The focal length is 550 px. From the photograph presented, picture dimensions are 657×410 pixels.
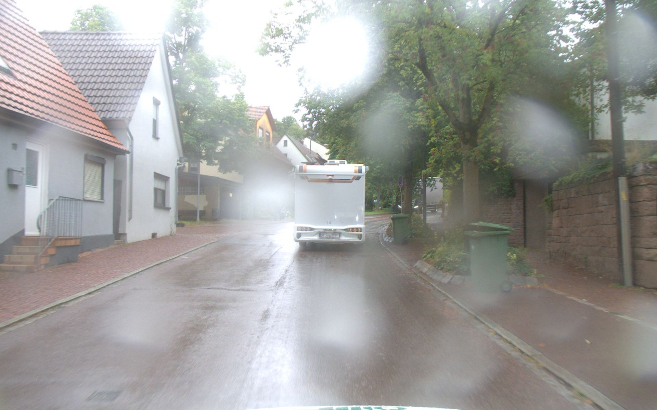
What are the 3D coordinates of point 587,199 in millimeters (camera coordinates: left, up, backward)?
(-5588, 49, -12178)

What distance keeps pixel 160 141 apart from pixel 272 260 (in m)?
8.58

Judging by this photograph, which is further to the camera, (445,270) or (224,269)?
(224,269)

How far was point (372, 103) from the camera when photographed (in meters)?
21.6

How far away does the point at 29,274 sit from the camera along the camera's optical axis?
10.5 m

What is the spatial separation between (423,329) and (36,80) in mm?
12058

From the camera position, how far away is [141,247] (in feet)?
53.3

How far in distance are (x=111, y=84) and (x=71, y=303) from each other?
1167cm

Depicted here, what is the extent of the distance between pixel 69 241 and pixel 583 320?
10.4 m

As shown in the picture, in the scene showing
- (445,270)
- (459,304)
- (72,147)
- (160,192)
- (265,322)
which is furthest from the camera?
(160,192)

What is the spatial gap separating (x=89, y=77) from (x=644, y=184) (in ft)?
54.3

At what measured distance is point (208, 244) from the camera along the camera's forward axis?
1902cm

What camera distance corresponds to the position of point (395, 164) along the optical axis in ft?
75.8

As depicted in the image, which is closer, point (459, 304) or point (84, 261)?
point (459, 304)

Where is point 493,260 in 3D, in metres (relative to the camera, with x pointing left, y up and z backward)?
(-2.70, -0.94, -9.33)

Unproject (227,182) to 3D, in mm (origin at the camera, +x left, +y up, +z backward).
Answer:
(7638, 1340, -39670)

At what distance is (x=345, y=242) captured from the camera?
1687 centimetres

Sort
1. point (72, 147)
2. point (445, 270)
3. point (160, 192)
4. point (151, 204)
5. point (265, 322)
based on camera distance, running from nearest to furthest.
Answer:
point (265, 322)
point (445, 270)
point (72, 147)
point (151, 204)
point (160, 192)

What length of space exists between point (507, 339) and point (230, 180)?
115ft

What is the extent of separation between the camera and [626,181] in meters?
9.98

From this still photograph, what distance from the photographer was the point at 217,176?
43.0 m

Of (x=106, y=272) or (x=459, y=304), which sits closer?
(x=459, y=304)

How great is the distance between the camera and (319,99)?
21284mm
